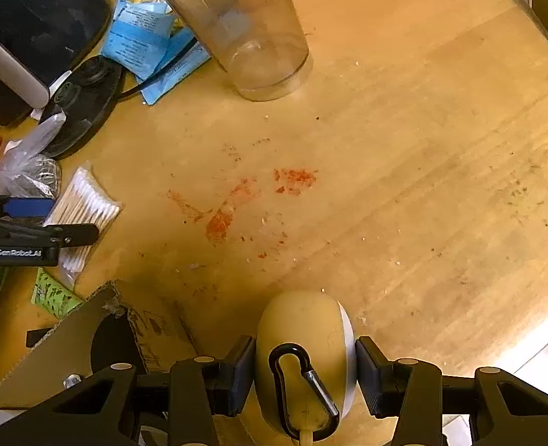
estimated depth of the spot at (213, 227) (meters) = 0.280
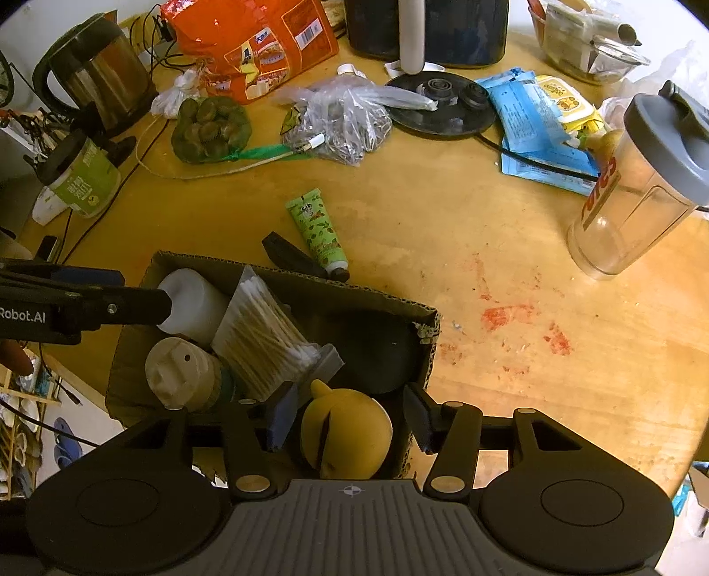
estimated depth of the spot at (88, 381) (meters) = 0.301
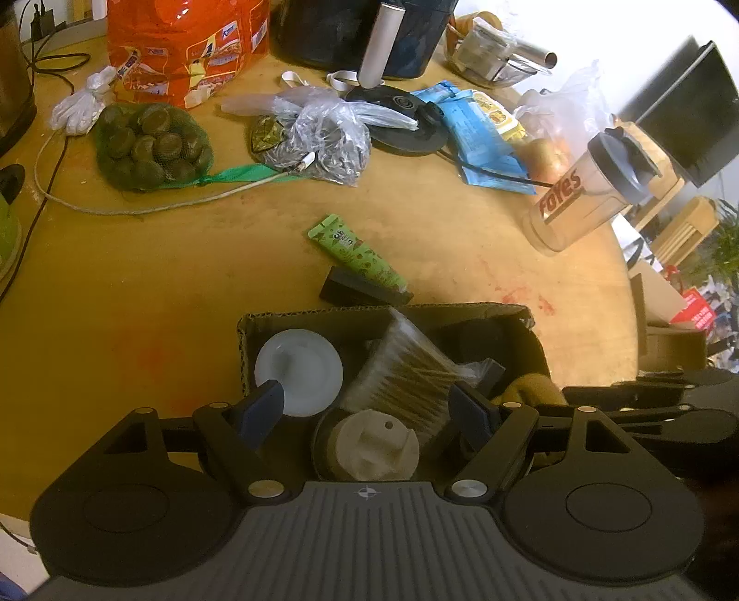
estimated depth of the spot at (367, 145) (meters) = 0.353
